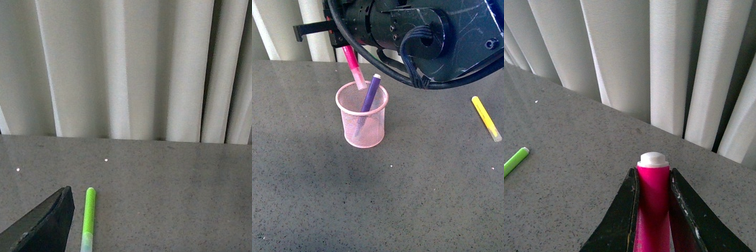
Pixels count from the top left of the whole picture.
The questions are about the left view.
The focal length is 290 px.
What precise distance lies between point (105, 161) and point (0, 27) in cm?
32.0

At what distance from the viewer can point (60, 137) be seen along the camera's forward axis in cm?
68.3

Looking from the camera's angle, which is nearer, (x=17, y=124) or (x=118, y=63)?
(x=118, y=63)

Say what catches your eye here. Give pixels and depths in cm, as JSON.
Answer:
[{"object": "lime-green marker", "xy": [87, 223], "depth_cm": 43.3}]

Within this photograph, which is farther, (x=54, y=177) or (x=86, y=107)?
(x=86, y=107)

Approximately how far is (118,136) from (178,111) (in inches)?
5.98

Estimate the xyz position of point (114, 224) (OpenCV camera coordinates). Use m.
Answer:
(-0.017, 0.153, 0.446)

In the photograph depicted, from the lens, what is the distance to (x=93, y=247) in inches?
16.08

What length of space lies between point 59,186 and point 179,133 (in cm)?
28.5

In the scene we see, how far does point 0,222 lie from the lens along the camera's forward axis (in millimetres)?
459

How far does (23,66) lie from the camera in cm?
62.8

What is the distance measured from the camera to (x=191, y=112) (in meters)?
0.617

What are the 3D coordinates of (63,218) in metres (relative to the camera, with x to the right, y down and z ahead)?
(-0.020, 0.030, 0.093)

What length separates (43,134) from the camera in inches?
28.52

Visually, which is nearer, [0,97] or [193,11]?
[193,11]

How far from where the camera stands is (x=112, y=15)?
541 mm

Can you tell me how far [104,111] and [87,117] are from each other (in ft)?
0.136

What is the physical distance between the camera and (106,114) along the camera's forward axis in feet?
2.227
